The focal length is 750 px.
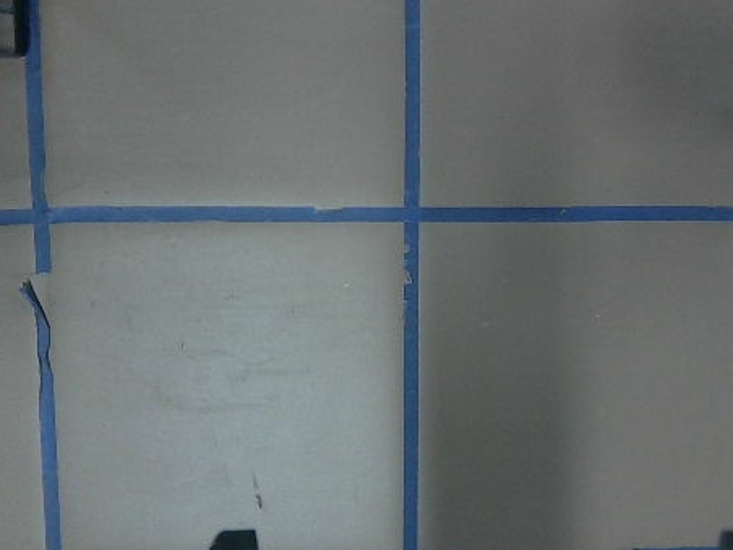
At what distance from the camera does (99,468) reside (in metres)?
0.519

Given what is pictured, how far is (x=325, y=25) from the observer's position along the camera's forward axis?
48.7 centimetres

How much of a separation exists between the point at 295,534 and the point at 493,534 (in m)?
0.136

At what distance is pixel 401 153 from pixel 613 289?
0.556 feet

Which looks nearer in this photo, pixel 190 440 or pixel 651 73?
pixel 651 73

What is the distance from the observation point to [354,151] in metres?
0.494

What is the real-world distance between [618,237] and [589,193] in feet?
0.117

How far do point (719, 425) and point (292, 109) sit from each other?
36.0 centimetres

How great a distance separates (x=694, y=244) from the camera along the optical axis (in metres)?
0.491

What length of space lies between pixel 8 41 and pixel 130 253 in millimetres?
151

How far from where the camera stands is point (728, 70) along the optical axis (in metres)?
0.480

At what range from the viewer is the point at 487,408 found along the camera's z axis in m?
0.506

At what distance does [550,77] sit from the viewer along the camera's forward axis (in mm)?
484

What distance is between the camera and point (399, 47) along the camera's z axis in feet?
1.596

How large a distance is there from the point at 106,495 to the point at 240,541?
0.419 meters

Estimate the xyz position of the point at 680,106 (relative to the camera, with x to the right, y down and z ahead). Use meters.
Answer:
(0.208, -0.112, 0.483)

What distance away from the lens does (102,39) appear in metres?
0.493

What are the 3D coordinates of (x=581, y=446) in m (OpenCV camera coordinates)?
(0.148, 0.118, 0.506)

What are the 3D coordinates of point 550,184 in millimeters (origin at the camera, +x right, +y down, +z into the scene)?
(122, -60, 491)
